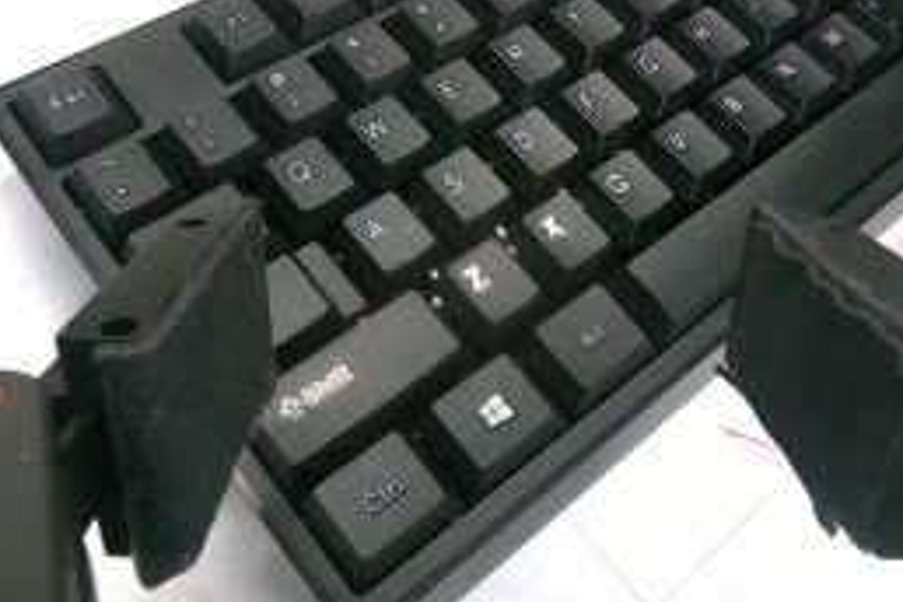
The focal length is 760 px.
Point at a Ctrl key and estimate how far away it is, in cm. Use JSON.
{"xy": [383, 509], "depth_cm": 12.1}
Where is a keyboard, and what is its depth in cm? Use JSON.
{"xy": [509, 92], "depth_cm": 16.3}
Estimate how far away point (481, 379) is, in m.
0.13
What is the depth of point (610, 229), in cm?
15.3
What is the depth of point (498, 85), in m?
0.17
